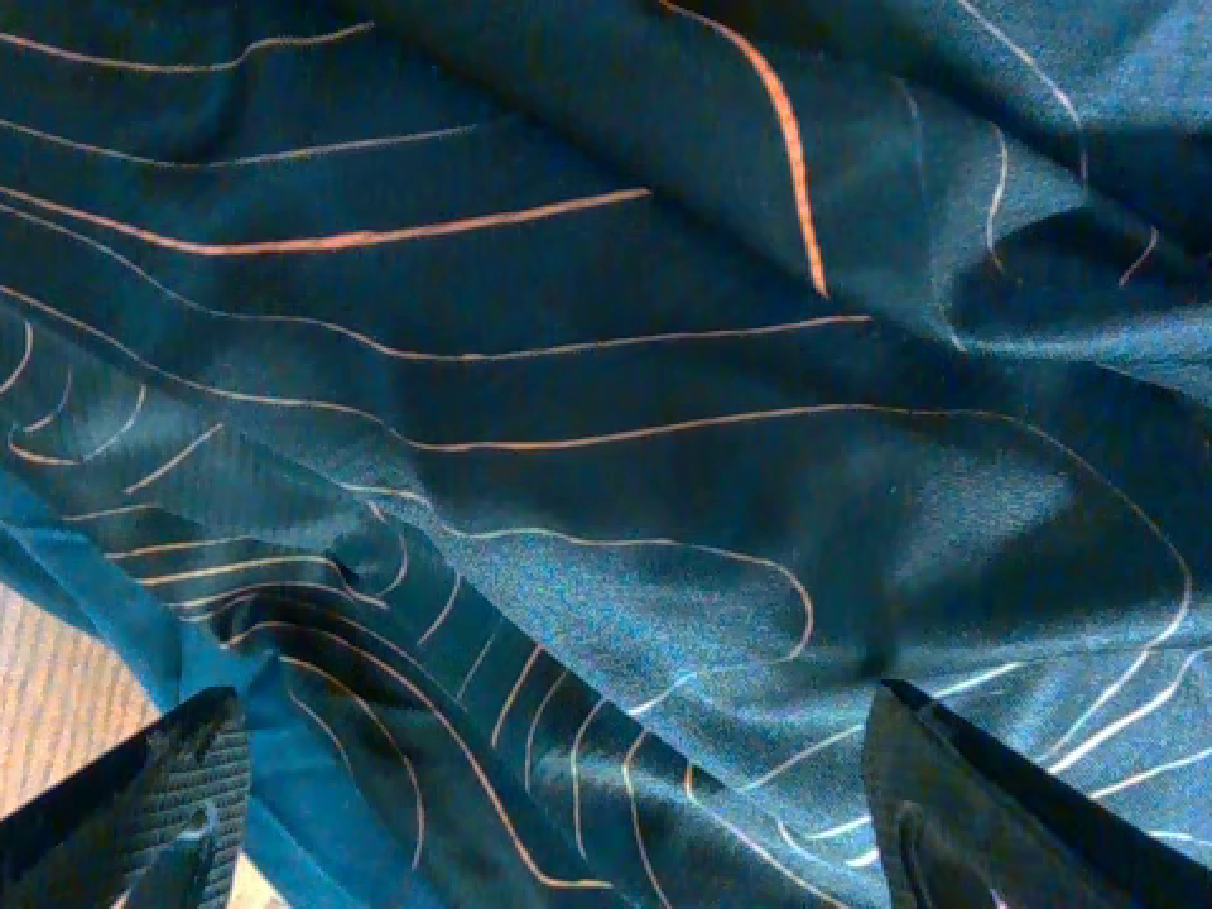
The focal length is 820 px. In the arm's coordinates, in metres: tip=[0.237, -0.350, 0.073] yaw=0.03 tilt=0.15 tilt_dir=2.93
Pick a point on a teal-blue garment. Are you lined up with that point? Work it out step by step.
Teal-blue garment: at (571, 377)
Where the gripper would land: (564, 676)
Error right in the image ≈ 0.000 m
Error up in the image ≈ 0.038 m
Image right, in the arm's axes = (cos(yaw), sin(yaw)) = (cos(0.03), sin(0.03)) = (1.000, 0.030)
Image up, in the arm's axes = (-sin(yaw), cos(yaw)) = (-0.030, 1.000)
Move = error right × image right + error up × image up = 0.000 × (1.000, 0.030) + 0.038 × (-0.030, 1.000) = (-0.001, 0.038) m
New position = tip + move = (0.237, -0.350) + (-0.001, 0.038) = (0.236, -0.312) m
Distance to move = √((-0.001)² + 0.038²) = 0.038 m
Lined up (within 0.02 m)? 0.038 ≥ 0.02, so no
